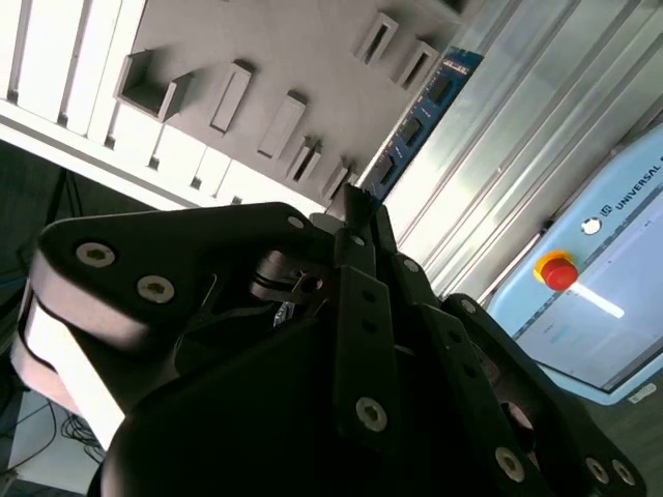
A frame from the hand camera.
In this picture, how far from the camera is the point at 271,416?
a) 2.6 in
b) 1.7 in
a
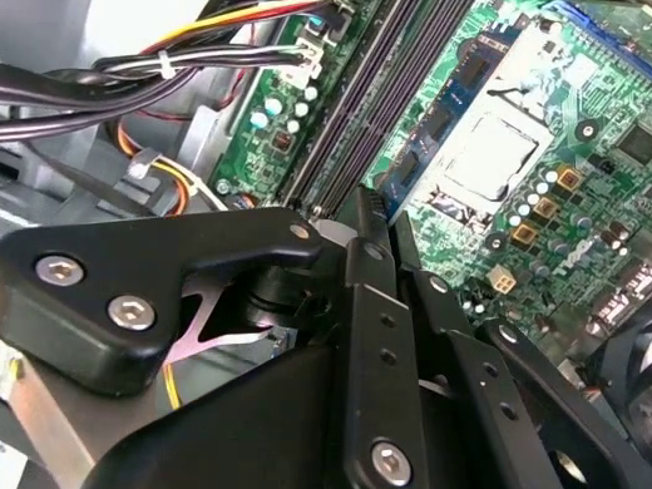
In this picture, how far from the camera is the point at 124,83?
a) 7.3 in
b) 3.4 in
a
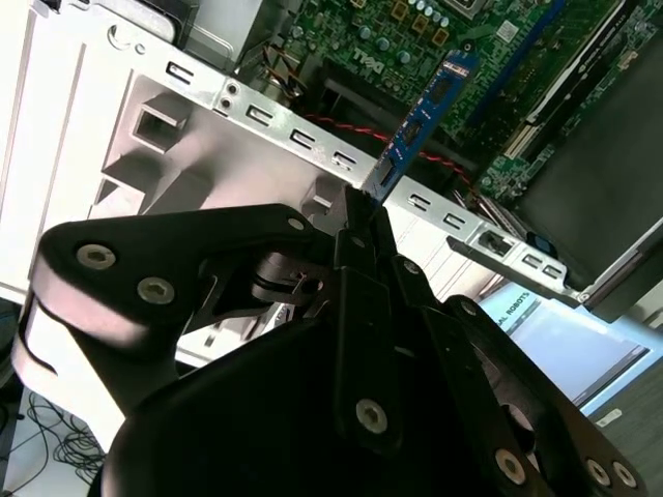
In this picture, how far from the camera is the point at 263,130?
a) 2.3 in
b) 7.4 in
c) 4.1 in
b
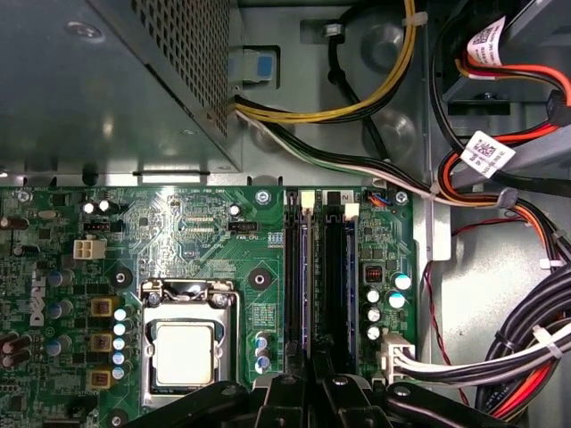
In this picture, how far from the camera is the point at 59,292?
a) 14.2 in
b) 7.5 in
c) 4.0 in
b
